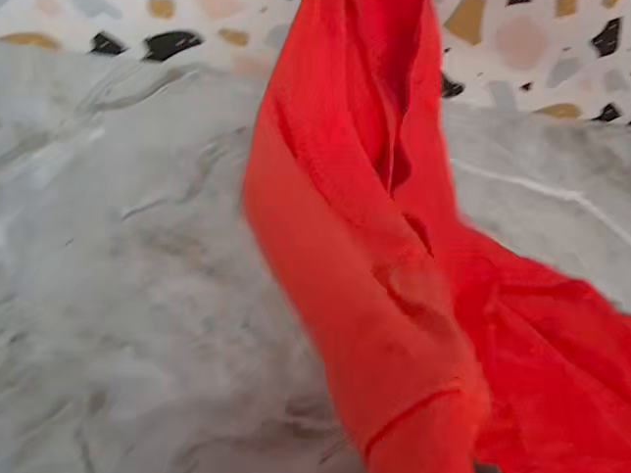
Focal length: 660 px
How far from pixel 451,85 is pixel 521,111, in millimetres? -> 76
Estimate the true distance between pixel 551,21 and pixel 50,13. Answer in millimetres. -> 435
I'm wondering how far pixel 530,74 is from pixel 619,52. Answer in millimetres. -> 96
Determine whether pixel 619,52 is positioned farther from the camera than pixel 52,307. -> yes
